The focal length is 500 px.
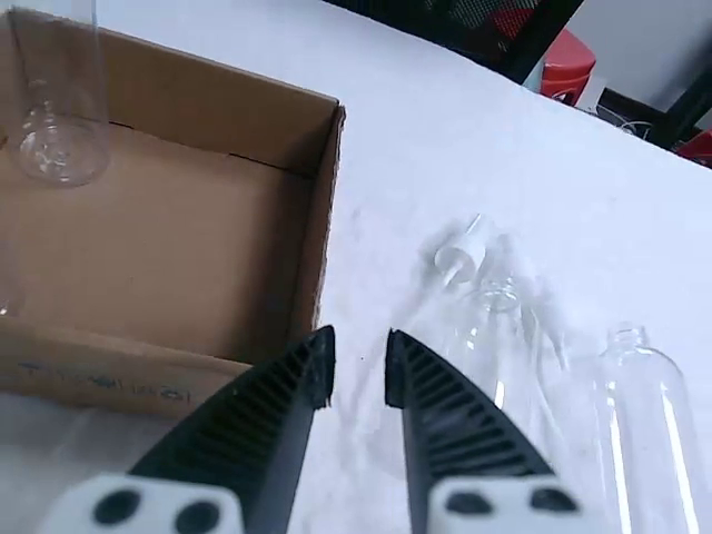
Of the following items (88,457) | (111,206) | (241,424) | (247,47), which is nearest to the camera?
(241,424)

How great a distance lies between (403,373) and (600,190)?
31.6cm

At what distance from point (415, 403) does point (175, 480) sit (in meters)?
0.05

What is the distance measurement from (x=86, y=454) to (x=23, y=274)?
0.09m

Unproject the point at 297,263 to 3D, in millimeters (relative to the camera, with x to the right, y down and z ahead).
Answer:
(-36, -2, 264)

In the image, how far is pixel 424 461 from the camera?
0.09 meters

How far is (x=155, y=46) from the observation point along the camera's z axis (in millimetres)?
244

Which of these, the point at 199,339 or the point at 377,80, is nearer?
the point at 199,339

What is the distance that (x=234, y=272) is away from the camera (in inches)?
9.86

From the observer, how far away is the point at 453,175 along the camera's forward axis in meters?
0.33

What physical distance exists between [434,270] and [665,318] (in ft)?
0.50

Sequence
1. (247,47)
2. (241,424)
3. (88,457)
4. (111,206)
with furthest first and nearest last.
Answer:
(247,47) → (111,206) → (88,457) → (241,424)

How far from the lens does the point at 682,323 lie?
1.025 ft

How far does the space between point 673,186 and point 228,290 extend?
0.37 metres

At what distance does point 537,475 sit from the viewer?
8.3cm

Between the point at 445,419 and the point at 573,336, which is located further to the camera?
the point at 573,336

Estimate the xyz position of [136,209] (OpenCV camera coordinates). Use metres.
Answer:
(-0.117, -0.029, 0.256)

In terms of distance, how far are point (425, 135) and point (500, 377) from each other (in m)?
0.18

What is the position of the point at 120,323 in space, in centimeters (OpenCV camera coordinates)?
(-10.7, 2.4, 22.0)

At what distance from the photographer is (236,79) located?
10.06 inches

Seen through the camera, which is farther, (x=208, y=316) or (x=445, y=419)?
(x=208, y=316)

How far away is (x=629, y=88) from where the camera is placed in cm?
190.8

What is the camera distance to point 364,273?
0.27m
